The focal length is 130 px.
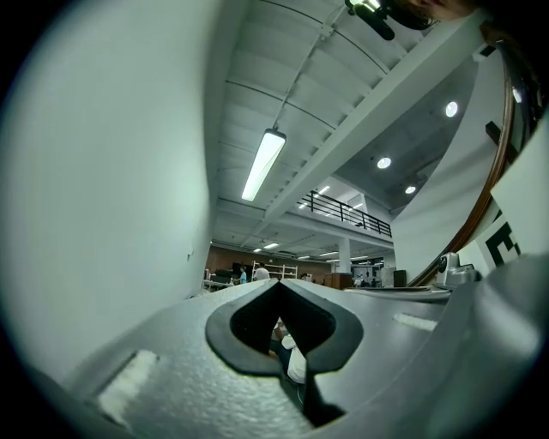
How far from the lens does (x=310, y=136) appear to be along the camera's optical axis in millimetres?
1169

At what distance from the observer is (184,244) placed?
1076mm

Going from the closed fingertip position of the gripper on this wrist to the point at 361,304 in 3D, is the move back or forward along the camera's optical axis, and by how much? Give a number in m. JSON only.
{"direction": "back", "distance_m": 0.056}

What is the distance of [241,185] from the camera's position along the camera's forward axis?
2.073 metres

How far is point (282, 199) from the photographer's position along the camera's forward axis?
2.000 meters

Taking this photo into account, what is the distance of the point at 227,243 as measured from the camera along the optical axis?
441.5cm

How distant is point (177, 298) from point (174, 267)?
444 mm

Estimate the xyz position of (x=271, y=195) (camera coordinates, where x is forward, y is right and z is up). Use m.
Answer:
(2.260, -0.095, 0.381)

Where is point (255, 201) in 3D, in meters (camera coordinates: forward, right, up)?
(2.537, -0.431, 0.292)

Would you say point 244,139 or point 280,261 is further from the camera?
point 280,261

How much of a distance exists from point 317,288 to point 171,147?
81.3 cm

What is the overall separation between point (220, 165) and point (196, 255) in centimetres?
131.4

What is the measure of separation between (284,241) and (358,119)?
11.782ft

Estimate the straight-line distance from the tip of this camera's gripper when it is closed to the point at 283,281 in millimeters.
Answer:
11

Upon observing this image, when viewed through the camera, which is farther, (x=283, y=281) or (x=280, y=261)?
(x=280, y=261)

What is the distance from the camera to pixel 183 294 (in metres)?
1.167

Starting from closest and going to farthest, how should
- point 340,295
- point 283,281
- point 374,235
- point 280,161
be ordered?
1. point 340,295
2. point 283,281
3. point 280,161
4. point 374,235

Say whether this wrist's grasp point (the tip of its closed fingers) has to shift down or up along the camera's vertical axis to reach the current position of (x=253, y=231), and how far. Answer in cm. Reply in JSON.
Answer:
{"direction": "down", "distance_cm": 36.7}

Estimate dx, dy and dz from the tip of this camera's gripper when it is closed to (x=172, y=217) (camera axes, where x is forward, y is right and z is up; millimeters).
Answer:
(638, -723, 48)

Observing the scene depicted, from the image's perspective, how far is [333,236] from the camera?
10.721 ft

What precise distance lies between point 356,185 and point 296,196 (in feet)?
11.051

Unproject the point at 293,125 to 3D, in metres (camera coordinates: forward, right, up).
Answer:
(1.081, 0.162, 0.872)

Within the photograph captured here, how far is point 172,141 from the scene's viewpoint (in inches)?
19.52

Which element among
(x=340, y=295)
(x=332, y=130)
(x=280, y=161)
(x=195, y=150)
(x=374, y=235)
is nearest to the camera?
(x=340, y=295)

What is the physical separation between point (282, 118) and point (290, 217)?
6.820 ft

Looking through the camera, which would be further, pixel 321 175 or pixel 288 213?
pixel 288 213

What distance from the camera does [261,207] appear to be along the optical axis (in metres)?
2.764
